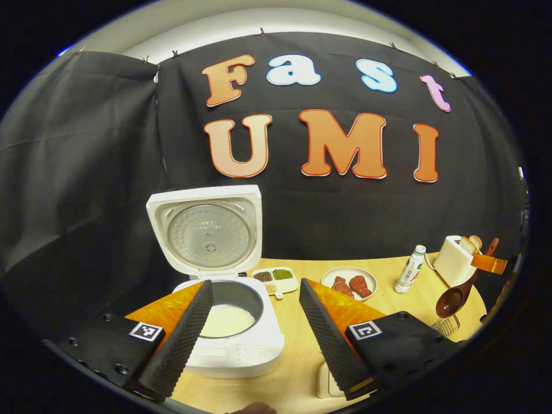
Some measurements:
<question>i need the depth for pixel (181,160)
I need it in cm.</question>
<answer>Roughly 87.7 centimetres.</answer>
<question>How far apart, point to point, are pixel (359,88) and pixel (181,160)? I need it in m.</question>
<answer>Estimated: 0.965 metres.</answer>
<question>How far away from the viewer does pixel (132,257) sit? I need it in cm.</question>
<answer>62.2 centimetres.</answer>
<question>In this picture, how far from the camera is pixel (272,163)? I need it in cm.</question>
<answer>Its depth is about 73.2 centimetres.</answer>
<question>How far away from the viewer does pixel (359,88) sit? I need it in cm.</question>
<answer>Roughly 55.1 centimetres.</answer>
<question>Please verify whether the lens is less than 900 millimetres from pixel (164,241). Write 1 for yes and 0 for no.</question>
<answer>1</answer>
